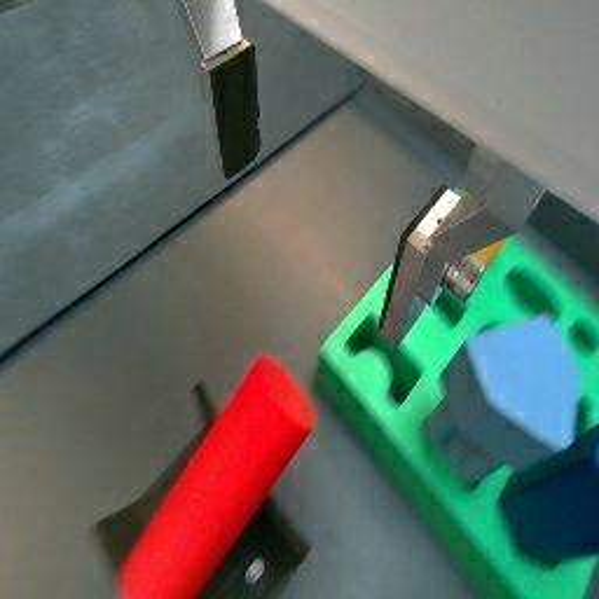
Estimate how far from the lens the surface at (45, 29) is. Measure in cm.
35.0 cm.
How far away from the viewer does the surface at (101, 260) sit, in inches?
About 15.0 in from the camera.
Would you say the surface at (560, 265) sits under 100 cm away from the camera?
yes
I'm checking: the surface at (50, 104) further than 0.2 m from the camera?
yes
